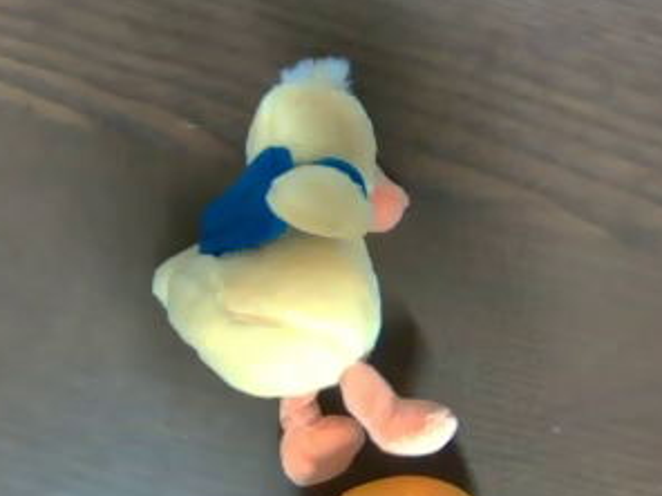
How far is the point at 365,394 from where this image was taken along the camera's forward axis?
0.244 meters

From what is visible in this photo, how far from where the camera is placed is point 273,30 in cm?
31.8

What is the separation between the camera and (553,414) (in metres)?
0.297

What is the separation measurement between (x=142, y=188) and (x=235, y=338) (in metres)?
0.097

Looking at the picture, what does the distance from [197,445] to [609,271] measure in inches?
7.25

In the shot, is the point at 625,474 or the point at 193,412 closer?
the point at 193,412

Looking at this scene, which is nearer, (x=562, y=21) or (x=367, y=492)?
(x=367, y=492)

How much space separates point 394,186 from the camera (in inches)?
11.41

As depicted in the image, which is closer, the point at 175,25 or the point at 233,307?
the point at 233,307

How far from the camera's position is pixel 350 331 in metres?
0.235

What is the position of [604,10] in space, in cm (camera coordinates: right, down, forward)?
(12.1, -10.5, 34.3)

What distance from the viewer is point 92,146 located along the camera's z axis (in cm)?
29.4

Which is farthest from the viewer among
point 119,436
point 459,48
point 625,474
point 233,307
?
point 459,48

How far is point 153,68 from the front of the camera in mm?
305

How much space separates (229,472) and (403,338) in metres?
0.087

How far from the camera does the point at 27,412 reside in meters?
0.265

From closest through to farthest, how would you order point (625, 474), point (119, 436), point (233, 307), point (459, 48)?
point (233, 307), point (119, 436), point (625, 474), point (459, 48)

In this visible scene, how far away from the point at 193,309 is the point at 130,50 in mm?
137

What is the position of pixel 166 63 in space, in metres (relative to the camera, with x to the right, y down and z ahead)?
(-0.070, -0.077, 0.307)

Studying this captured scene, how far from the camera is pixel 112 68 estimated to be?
0.994ft

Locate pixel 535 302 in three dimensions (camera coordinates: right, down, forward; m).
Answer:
(0.083, 0.023, 0.307)

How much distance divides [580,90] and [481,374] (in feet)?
0.437

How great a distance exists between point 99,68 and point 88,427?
148 millimetres
